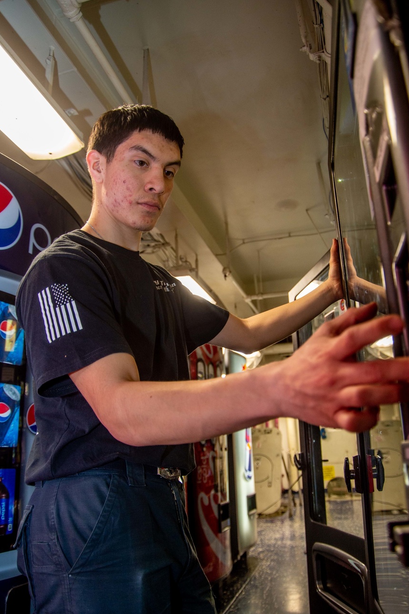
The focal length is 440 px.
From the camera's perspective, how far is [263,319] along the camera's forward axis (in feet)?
4.81

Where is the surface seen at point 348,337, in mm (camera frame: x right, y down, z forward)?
(169, 37, 516)

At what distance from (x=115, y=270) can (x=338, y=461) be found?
7.38m

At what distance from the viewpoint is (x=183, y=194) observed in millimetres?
4881

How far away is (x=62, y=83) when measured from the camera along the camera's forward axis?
3.28 m

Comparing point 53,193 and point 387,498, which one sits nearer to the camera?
point 387,498

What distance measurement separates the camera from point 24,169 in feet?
6.97

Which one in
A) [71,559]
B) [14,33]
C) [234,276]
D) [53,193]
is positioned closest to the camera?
[71,559]

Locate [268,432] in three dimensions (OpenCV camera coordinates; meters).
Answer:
(1.17, 2.31, 8.05)

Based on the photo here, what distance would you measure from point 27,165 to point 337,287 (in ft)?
10.8

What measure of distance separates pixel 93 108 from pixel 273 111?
1462 mm

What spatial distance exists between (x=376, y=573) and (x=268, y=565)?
362 cm

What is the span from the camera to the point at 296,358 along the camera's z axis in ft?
1.78

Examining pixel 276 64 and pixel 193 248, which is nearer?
pixel 276 64

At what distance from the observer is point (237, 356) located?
490cm

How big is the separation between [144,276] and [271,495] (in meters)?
7.14

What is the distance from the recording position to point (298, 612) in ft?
9.73

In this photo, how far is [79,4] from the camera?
2469 mm

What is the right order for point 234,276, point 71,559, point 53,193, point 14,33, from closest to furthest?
1. point 71,559
2. point 53,193
3. point 14,33
4. point 234,276

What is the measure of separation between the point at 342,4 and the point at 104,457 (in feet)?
3.06

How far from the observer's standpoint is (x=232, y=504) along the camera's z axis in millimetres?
4168

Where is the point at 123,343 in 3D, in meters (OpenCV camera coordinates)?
(-0.16, 0.07, 0.85)

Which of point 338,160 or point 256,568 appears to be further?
point 256,568
